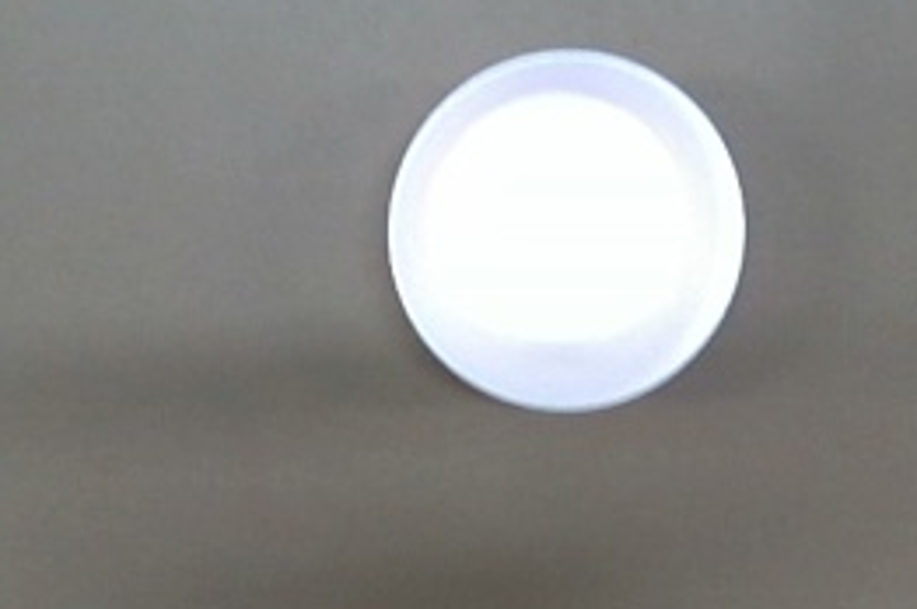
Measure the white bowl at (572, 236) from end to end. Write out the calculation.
Real size ≈ 12.5 cm
Endpoints: (568, 50), (568, 411)
Apparent size = 411 - 50 = 361 px
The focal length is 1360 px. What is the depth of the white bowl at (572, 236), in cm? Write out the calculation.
Distance from the camera = focal length * real size / apparent size = 1360 * 12.5 / 361 = 47.1 cm
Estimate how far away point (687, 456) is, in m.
0.518
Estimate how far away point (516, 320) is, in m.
0.491
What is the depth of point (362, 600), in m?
0.528
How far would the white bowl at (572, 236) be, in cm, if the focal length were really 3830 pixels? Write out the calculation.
Distance from the camera = focal length * real size / apparent size = 3830 * 12.5 / 361 = 132.6 cm
